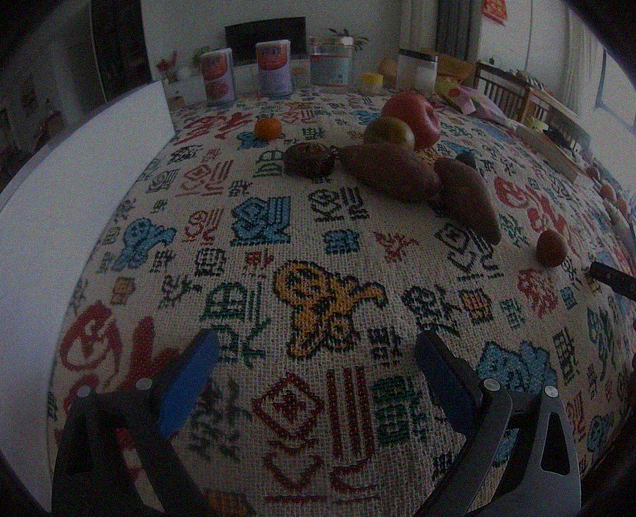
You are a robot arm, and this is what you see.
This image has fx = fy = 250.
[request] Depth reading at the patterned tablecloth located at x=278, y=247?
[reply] 14.9 centimetres
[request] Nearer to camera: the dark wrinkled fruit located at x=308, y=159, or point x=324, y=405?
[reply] point x=324, y=405
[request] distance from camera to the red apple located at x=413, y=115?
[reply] 19.2 centimetres
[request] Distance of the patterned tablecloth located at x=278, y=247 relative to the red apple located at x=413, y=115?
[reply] 18.2 centimetres
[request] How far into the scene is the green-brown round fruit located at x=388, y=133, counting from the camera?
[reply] 18.2 centimetres
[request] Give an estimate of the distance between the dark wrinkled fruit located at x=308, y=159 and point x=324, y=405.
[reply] 17.0 centimetres
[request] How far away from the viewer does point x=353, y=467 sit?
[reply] 7.5 centimetres
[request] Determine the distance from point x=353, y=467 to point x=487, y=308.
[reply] 11.4 centimetres
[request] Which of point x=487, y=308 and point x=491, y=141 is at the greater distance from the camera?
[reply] point x=491, y=141
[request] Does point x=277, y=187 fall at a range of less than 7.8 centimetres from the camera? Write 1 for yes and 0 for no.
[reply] 0
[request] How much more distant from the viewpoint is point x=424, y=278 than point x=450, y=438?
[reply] 5.6 centimetres
